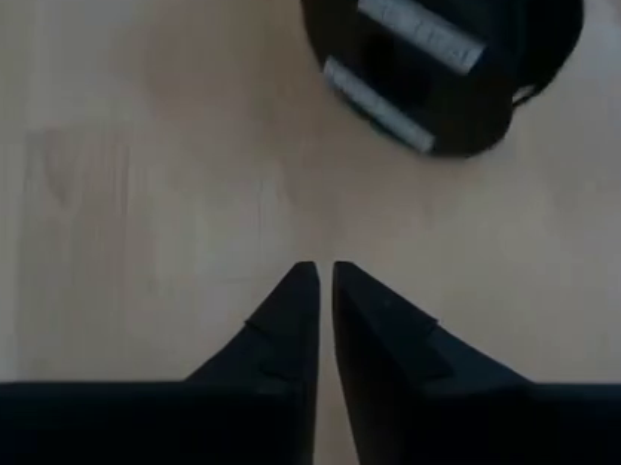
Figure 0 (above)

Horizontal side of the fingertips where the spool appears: right
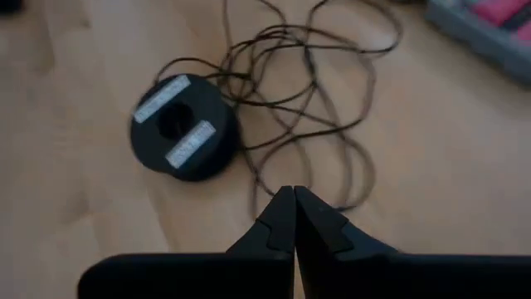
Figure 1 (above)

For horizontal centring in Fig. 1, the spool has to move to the right.
